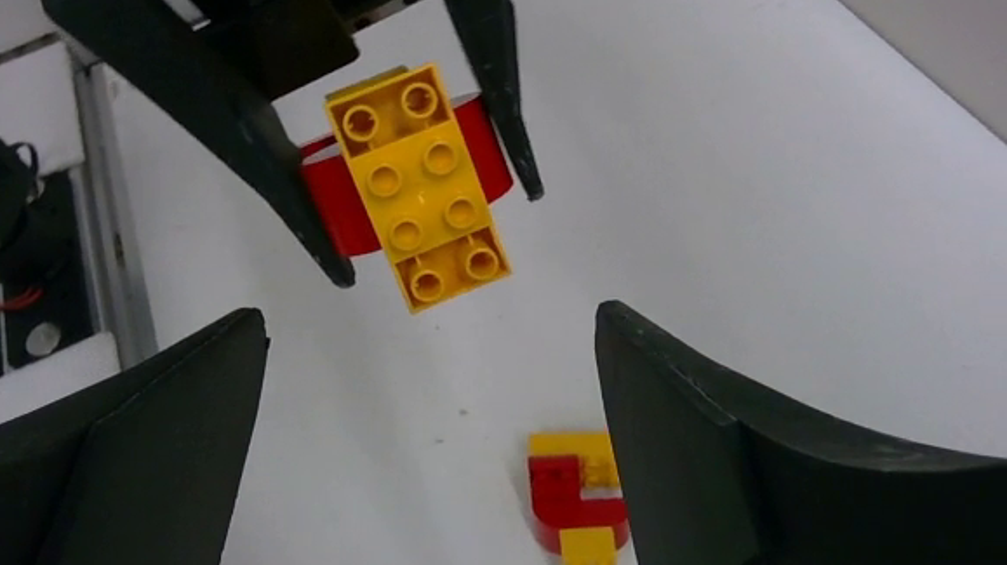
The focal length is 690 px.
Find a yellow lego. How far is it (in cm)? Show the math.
Pixel: (393, 122)
Edge pixels: (376, 78), (461, 291)
Size in pixels = √((461 − 376)² + (291 − 78)²) = 229 px
Real size ≈ 6.4 cm
Depth = focal length × real size ÷ size in pixels = 690 × 6.4 ÷ 229 = 19.3 cm
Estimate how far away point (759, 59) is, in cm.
62.8
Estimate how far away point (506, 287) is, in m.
0.547
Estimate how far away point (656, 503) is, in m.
0.107
